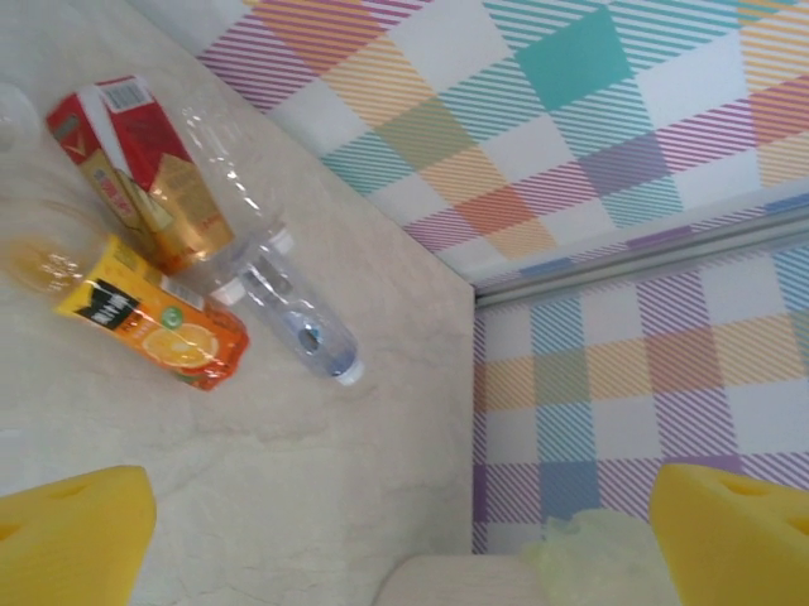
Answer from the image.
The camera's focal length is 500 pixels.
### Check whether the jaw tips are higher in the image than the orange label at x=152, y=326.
No.

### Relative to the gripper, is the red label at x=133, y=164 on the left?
Yes

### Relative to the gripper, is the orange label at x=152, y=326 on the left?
Yes

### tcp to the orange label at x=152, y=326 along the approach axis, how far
It's 0.228 m.

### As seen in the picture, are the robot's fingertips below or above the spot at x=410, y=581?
The robot's fingertips appear above the spot at x=410, y=581 in the picture.

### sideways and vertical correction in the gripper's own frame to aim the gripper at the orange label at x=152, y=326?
It's 0.167 m to the left and 0.088 m down in the gripper's frame.

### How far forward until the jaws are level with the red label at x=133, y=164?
Around 0.285 m to go.

